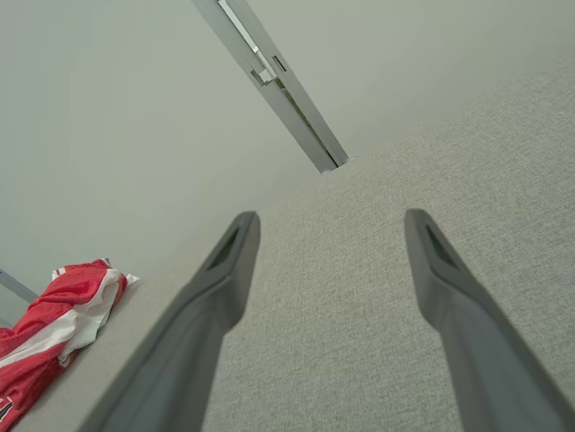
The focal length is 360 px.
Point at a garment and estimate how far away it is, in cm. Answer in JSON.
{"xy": [29, 352], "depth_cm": 45.3}
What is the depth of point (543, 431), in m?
0.054
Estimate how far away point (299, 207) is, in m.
0.451
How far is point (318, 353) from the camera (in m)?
0.254
